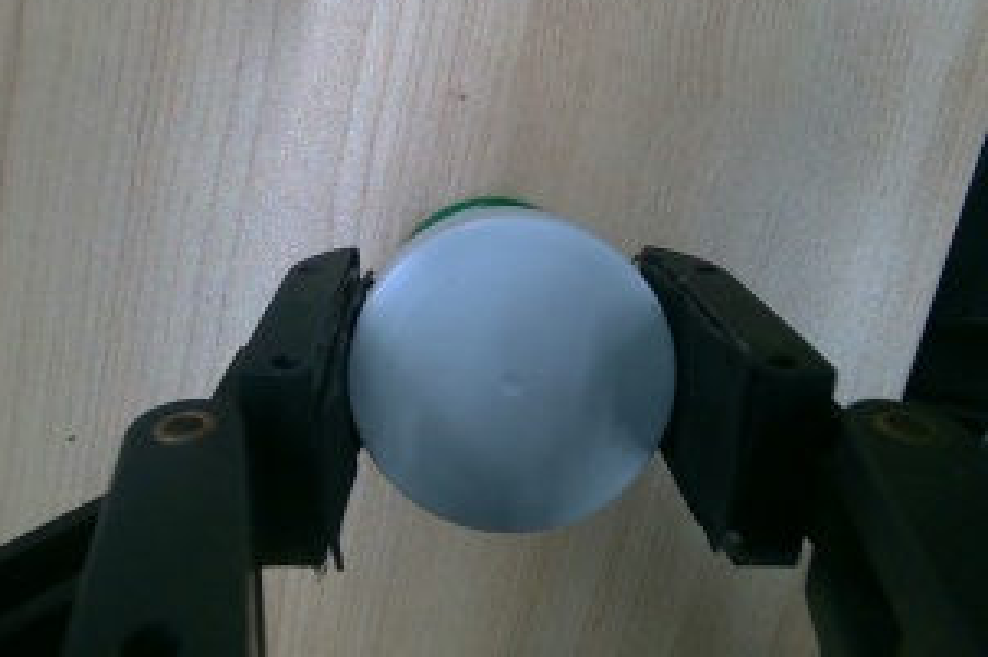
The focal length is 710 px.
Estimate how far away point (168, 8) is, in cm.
13.4
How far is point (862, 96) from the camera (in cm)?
13.1
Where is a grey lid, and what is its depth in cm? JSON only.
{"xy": [515, 367], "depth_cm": 7.6}
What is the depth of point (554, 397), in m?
0.08
